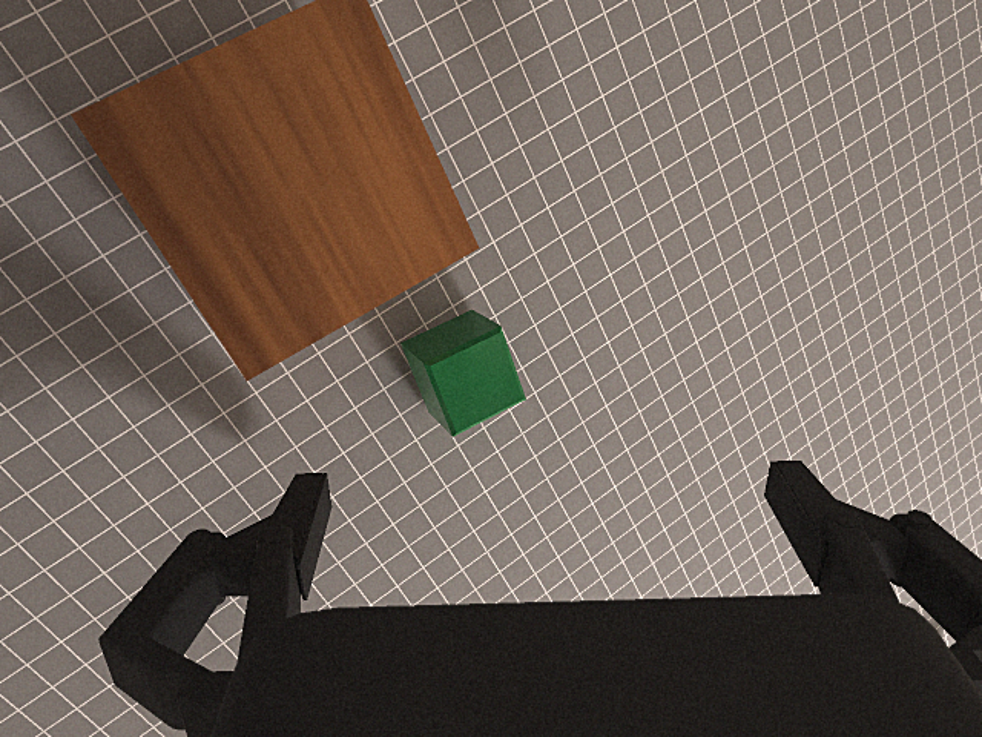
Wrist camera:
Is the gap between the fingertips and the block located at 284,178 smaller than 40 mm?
no
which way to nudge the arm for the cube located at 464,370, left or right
left
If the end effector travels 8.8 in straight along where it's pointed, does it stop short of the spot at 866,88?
no
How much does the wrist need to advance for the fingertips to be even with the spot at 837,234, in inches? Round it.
3 in
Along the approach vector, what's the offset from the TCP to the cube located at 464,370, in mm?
10 mm
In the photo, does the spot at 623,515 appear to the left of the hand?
no
